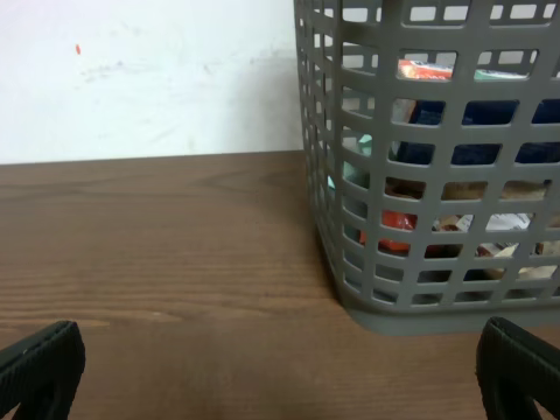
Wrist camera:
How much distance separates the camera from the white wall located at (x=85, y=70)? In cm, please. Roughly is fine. Roughly 53 centimeters.
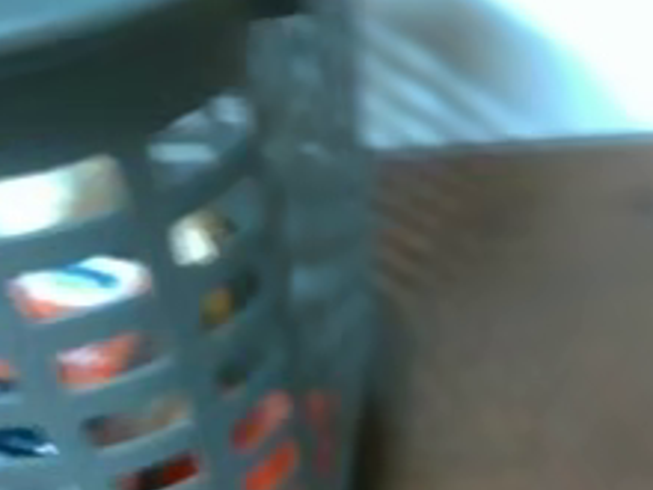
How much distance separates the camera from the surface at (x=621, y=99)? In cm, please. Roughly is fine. Roughly 62 centimeters.
